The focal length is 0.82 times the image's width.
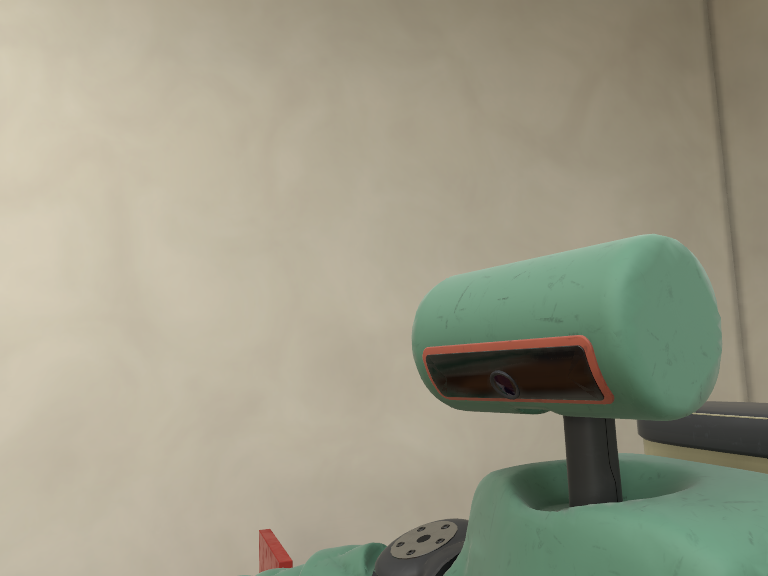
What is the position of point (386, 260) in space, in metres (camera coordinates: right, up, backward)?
(0.008, 0.089, -2.053)

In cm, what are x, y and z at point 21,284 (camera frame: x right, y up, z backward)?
(-97.3, 0.9, -169.7)

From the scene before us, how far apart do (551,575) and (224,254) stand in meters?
1.61

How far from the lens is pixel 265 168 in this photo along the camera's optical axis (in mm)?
1959

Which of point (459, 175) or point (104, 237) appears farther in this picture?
point (459, 175)

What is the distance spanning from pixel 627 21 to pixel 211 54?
1647 mm

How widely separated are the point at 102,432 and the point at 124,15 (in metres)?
1.21

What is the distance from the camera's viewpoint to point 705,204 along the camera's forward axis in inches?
99.85

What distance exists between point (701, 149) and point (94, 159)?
2257 millimetres

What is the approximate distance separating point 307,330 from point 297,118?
676 mm

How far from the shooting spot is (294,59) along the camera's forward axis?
6.684ft

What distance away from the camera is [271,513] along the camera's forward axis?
1833 mm

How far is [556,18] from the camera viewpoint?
2.41 meters

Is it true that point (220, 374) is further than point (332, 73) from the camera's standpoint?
No

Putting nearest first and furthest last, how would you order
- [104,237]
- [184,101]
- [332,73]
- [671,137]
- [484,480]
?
[484,480], [104,237], [184,101], [332,73], [671,137]

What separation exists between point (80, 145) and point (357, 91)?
0.87 m

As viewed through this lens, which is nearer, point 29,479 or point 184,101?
point 29,479

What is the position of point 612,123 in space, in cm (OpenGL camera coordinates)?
(87.9, 63.3, -243.3)

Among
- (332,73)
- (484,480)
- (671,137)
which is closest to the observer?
(484,480)

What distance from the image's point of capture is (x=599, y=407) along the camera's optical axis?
391mm

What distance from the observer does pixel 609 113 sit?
2.44 metres

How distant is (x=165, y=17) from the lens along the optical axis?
191.8 centimetres

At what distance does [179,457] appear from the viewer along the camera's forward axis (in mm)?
1771
